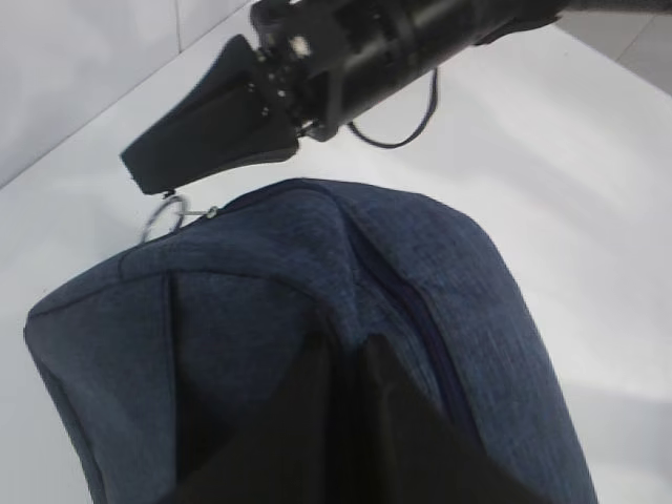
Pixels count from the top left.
### I'm trying to tell which is farther from the camera, pixel (x=13, y=366) or pixel (x=91, y=223).
pixel (x=91, y=223)

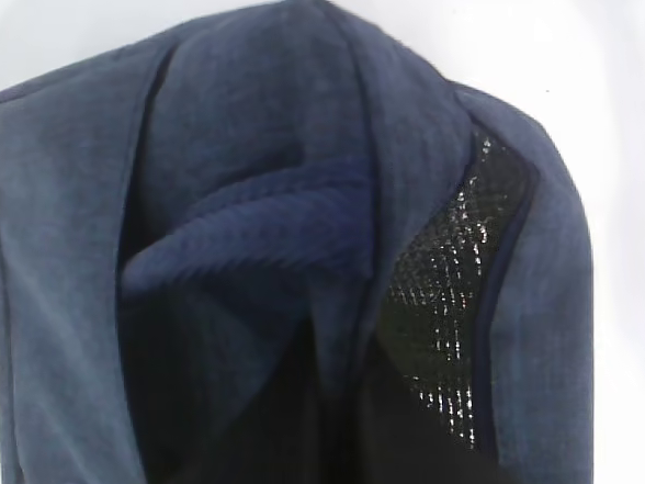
### I'm trying to tell which is farther from the camera, pixel (x=90, y=0) or pixel (x=516, y=27).
pixel (x=516, y=27)

